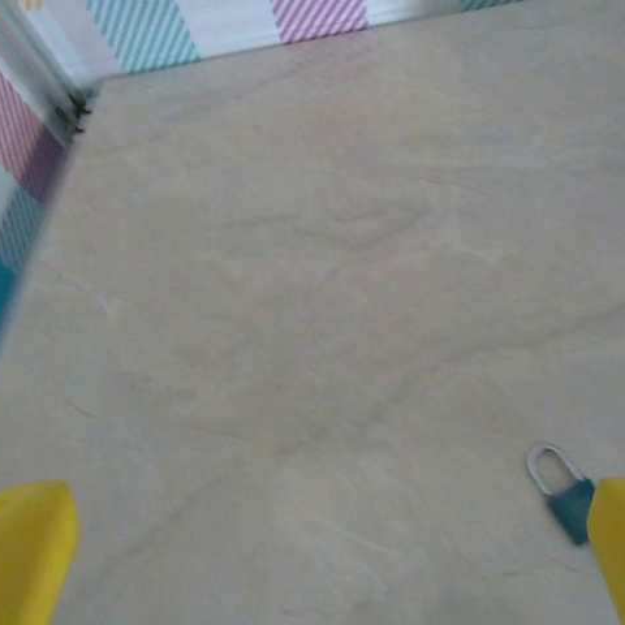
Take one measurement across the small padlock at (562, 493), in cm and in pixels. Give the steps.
Physical span ≈ 2.4 cm
Endpoints: (547, 504), (585, 477)
Apparent span = sqrt((585 - 547)^2 + (504 - 477)^2) = 47 px
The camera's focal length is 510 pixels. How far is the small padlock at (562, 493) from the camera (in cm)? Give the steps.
Distance from the camera = focal length * physical span / apparent span = 510 * 2.4 / 47 = 26.0 cm
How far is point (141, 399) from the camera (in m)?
0.337
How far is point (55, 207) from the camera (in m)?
0.455
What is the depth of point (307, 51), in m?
0.495
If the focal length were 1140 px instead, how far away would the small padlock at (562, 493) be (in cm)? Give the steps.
Distance from the camera = focal length * physical span / apparent span = 1140 * 2.4 / 47 = 58.2 cm
